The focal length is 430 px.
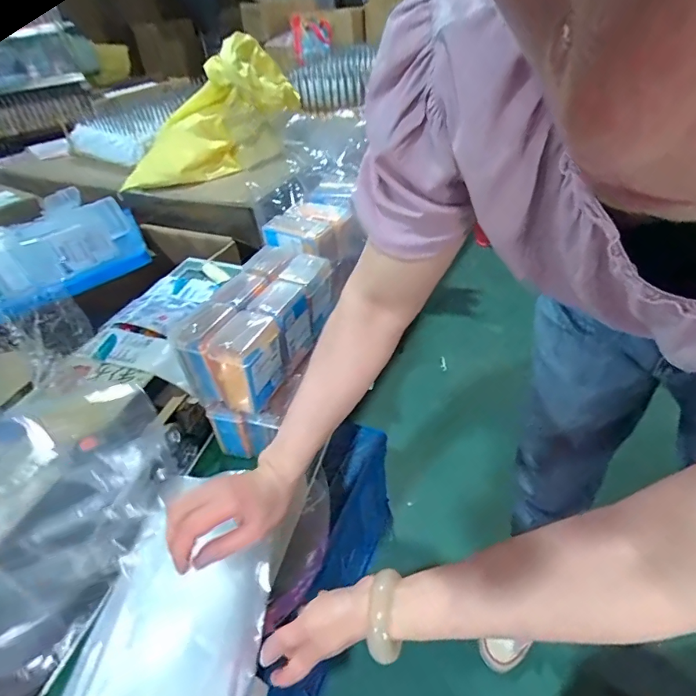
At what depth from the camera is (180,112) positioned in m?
1.226

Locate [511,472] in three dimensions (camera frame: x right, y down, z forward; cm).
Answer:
(48.9, 37.2, 128.6)

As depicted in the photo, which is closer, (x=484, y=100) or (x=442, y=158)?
(x=484, y=100)

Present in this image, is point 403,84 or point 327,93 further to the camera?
point 327,93

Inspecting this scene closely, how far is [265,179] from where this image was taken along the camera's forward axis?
108.5cm

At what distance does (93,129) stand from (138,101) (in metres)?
0.165

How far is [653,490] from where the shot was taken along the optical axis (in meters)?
0.284

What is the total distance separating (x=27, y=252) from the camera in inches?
27.82

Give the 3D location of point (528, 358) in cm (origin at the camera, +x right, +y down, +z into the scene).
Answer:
(63.3, 3.6, 151.1)

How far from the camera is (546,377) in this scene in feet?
2.182

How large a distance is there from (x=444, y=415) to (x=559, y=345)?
80.9 cm

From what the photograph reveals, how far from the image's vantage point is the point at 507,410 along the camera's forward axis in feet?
4.624

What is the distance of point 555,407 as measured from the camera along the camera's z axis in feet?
2.143

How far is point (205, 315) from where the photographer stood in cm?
52.1

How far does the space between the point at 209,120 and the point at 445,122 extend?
1.058 m

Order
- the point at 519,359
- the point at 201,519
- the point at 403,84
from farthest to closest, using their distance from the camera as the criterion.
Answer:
the point at 519,359
the point at 201,519
the point at 403,84

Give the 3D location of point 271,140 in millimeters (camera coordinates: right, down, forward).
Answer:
(-241, -650, 1346)

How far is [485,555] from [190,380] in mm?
429

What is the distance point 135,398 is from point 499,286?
4.362 feet

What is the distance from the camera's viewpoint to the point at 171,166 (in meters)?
1.063

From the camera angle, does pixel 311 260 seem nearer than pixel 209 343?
No

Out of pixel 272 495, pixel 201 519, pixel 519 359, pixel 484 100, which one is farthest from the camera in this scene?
pixel 519 359

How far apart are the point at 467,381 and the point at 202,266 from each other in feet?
3.417
